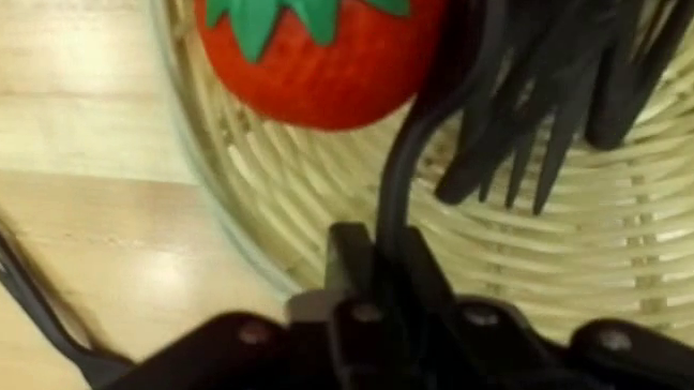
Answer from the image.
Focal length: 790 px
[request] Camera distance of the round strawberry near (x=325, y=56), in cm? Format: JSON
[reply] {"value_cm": 14.8}
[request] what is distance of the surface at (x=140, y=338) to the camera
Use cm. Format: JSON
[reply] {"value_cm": 27.2}
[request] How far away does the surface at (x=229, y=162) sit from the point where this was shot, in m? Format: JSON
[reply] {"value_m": 0.220}
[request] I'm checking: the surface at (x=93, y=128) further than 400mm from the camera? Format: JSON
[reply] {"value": false}
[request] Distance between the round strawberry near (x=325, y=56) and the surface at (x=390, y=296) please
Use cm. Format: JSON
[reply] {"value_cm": 4.6}
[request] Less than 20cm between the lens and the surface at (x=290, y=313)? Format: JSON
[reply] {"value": true}
